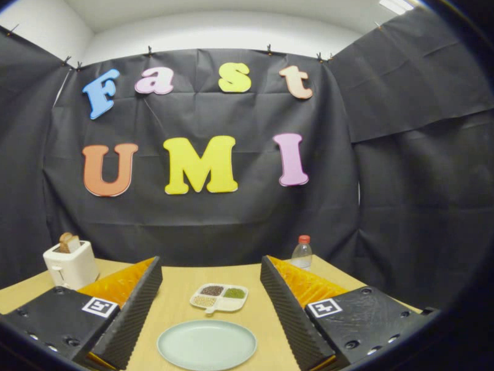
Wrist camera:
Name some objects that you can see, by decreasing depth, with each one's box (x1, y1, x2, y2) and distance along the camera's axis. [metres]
orange letter: [279, 66, 312, 99]; 0.987 m
yellow letter: [218, 63, 251, 93]; 0.972 m
pink letter: [273, 133, 309, 186]; 0.959 m
yellow letter: [163, 136, 237, 194]; 0.950 m
pink letter: [135, 67, 174, 95]; 0.930 m
blue letter: [82, 69, 120, 120]; 0.880 m
orange letter: [82, 143, 138, 197]; 0.854 m
clear plastic bottle: [291, 235, 312, 270]; 0.469 m
white divided tray: [190, 283, 249, 314]; 0.448 m

